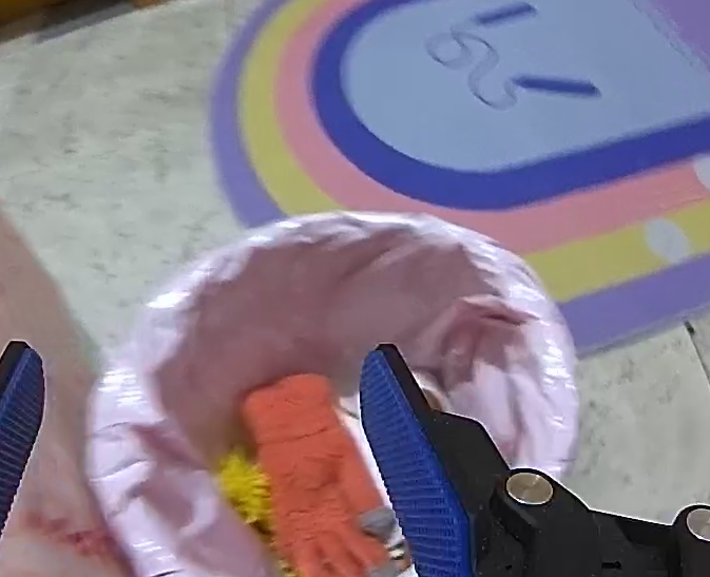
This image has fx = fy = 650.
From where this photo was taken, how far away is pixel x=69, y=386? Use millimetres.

About 451 millimetres from the camera.

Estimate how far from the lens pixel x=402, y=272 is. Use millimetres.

450 millimetres.

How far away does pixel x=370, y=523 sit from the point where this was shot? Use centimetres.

Depth: 44.7 centimetres.

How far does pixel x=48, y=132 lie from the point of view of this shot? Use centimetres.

Estimated at 100.9 centimetres.

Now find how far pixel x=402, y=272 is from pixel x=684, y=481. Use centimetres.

approx 37.7 centimetres

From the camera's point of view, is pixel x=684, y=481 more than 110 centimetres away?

nope

